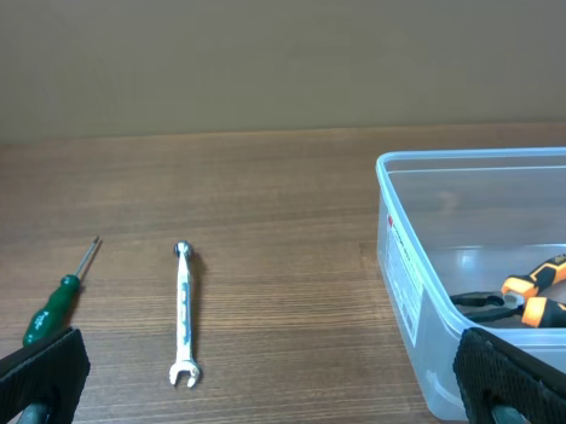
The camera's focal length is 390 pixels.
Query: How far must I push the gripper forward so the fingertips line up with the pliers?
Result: Approx. 14.7cm.
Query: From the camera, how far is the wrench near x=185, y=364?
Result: Approx. 27.0cm.
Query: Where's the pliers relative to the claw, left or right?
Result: Right.
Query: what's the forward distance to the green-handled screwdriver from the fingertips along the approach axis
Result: Approx. 15.7cm.
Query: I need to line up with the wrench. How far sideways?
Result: Left 6.1cm.
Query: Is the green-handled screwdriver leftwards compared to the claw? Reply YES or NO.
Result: YES.
